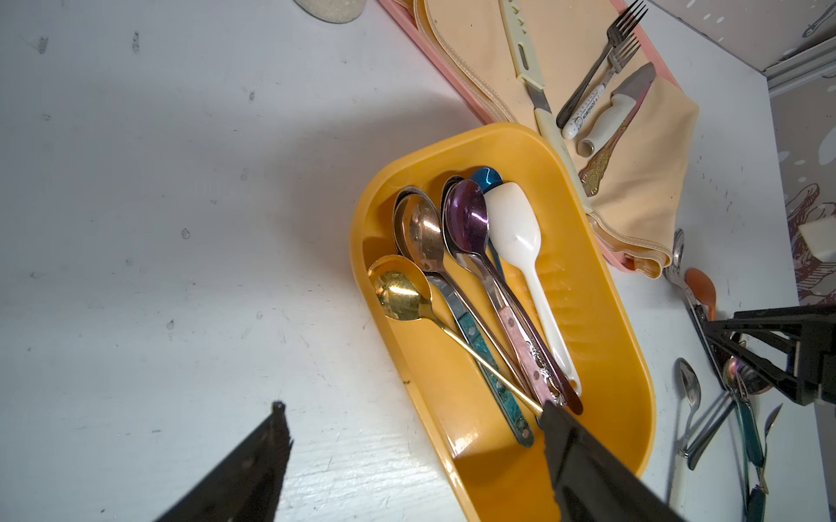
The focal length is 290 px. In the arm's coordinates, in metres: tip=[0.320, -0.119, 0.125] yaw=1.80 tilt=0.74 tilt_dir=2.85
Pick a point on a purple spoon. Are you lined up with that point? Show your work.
Purple spoon: at (466, 209)
Where the gripper would land, going straight down: (346, 361)
Gap right in the image ≈ 0.075 m
Gap up in the image ≈ 0.098 m
Image right, in the arm's axes = (cos(yaw), sin(yaw)) = (cos(1.80), sin(1.80)) = (-0.227, 0.974)
Image up, in the arm's axes = (-sin(yaw), cos(yaw)) = (-0.974, -0.227)
Move = gap right × image right + gap up × image up = 0.075 × (-0.227, 0.974) + 0.098 × (-0.974, -0.227) = (-0.112, 0.051) m
New position = tip + move = (0.320, -0.119) + (-0.112, 0.051) = (0.208, -0.068) m
Distance to move = √((-0.112)² + 0.051²) = 0.123 m
Lined up (within 0.02 m)? 0.123 ≥ 0.02, so no
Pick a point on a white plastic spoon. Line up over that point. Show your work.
White plastic spoon: at (512, 220)
Where the gripper would land, going straight down: (346, 361)
Gap right in the image ≈ 0.120 m
Gap up in the image ≈ 0.096 m
Image right, in the arm's axes = (cos(yaw), sin(yaw)) = (cos(1.80), sin(1.80)) = (-0.227, 0.974)
Image up, in the arm's axes = (-sin(yaw), cos(yaw)) = (-0.974, -0.227)
Move = gap right × image right + gap up × image up = 0.120 × (-0.227, 0.974) + 0.096 × (-0.974, -0.227) = (-0.121, 0.095) m
New position = tip + move = (0.320, -0.119) + (-0.121, 0.095) = (0.199, -0.024) m
Distance to move = √((-0.121)² + 0.095²) = 0.154 m
Lined up before moving (within 0.02 m)? 0.154 ≥ 0.02, so no
